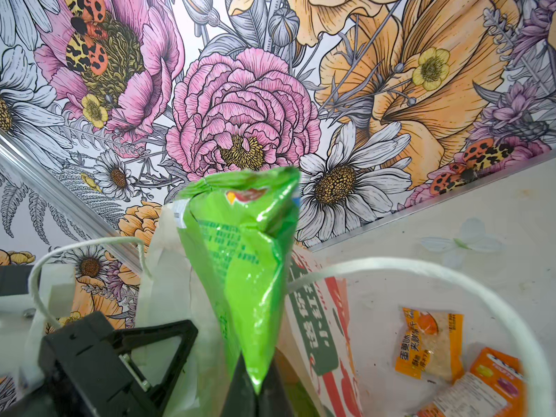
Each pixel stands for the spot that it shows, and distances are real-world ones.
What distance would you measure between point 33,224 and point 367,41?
2.675 feet

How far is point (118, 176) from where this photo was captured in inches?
22.62

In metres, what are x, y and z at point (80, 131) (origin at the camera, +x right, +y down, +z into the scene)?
(-0.466, -0.169, 0.515)

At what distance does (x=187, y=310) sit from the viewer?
0.676 feet

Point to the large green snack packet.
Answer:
(242, 253)

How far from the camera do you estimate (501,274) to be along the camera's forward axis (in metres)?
0.397

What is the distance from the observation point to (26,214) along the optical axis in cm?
51.2

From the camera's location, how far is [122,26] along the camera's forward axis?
420mm

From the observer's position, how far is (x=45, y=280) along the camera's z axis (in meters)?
0.149

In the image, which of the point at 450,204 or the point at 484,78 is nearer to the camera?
the point at 484,78

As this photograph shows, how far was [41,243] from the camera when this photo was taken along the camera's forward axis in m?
0.515

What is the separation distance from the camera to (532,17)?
1.383 ft

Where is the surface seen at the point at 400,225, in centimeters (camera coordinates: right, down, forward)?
(27.2, 3.9, 55.9)

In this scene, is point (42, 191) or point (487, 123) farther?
point (42, 191)

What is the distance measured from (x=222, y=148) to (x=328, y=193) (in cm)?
27.4

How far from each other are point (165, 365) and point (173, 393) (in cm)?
1.8

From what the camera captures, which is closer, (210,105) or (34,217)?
(210,105)

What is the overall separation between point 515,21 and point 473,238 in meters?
0.328
